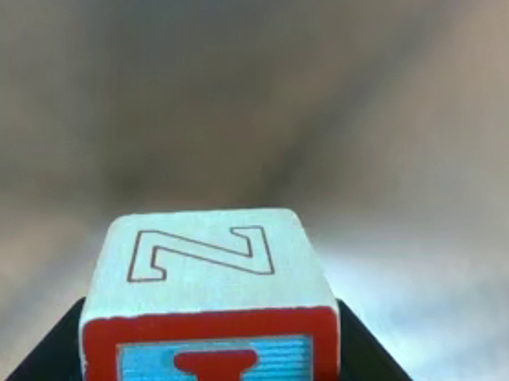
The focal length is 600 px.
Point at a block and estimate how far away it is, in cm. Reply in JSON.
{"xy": [209, 314], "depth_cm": 6.7}
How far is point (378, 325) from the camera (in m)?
0.15
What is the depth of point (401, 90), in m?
0.14
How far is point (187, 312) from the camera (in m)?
0.07
